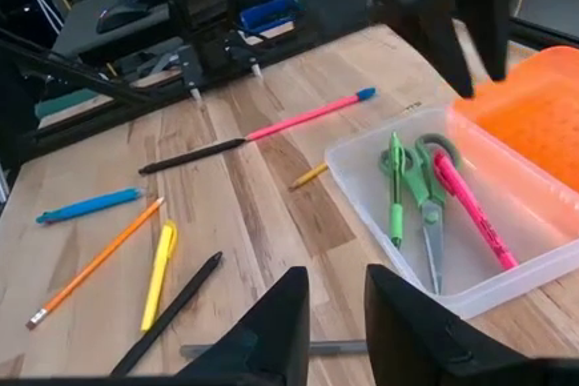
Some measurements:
lens-to-green pen located at (394, 187) distance (mm): 390
the pink pen located at (474, 208) horizontal side vs hand: right
the green pen located at (394, 187) L-R distance from jaws (mm; use signs: + is right): 82
TCP advance needed to reach the pink pen located at (474, 208) (mm): 221
